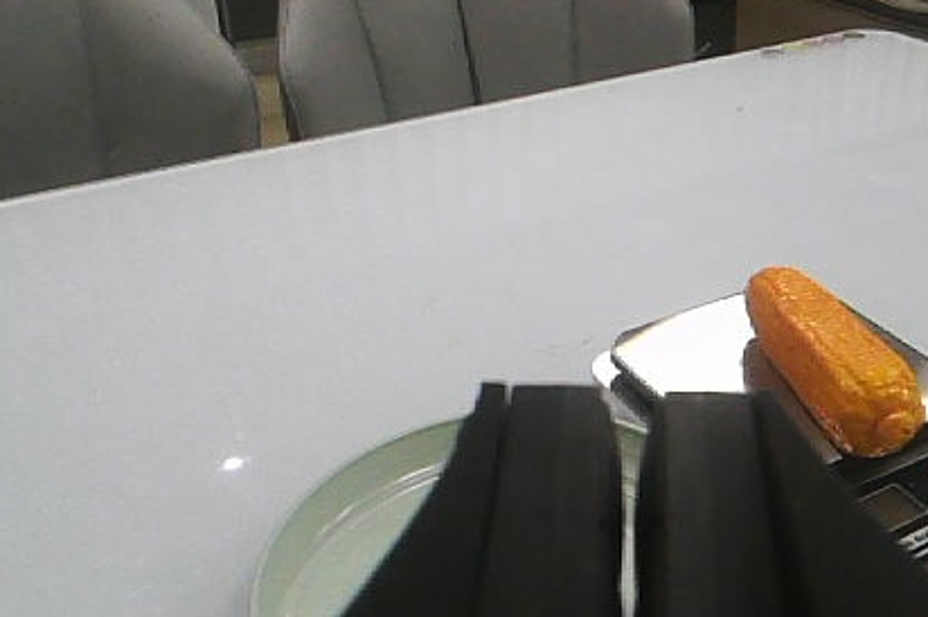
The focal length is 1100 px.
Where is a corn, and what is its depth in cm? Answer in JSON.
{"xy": [845, 374], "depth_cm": 48.2}
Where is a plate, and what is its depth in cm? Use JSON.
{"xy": [354, 514], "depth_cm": 48.4}
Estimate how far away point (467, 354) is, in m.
0.631
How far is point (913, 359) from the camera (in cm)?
56.0
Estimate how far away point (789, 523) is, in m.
0.090
